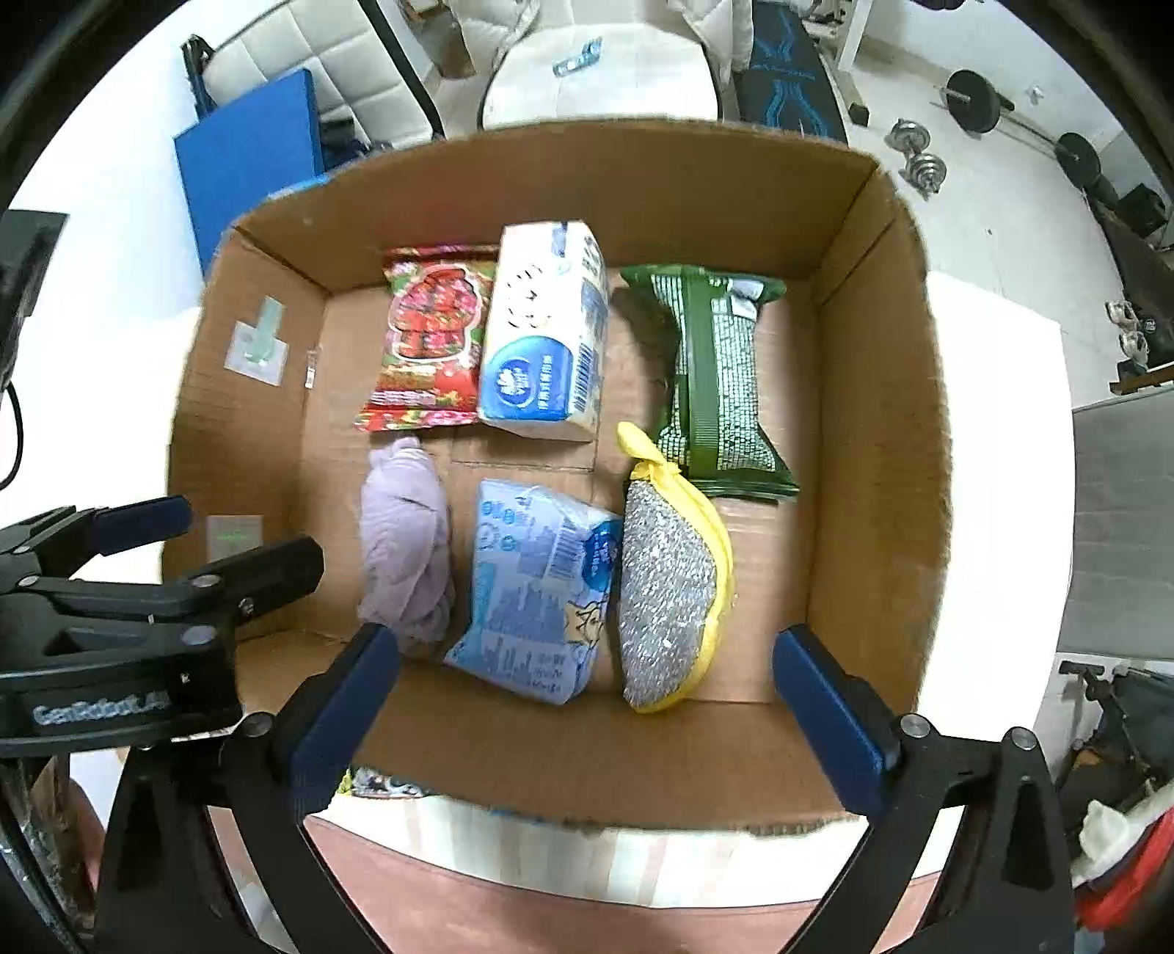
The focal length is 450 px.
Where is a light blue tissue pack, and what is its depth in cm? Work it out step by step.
Location: (544, 548)
Opposite edges: (472, 579), (606, 607)
Apparent size = sqrt((606 - 472)**2 + (607 - 579)**2) = 137 px
Actual size ~ 6.4 cm
Distance = focal length * actual size / apparent size = 450 * 6.4 / 137 = 21.0 cm
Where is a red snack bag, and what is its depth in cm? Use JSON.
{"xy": [442, 286], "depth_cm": 21.0}
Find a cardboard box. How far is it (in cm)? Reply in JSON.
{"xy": [853, 558], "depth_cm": 16.7}
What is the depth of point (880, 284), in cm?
13.8
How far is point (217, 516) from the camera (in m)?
0.20
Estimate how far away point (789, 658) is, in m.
0.10
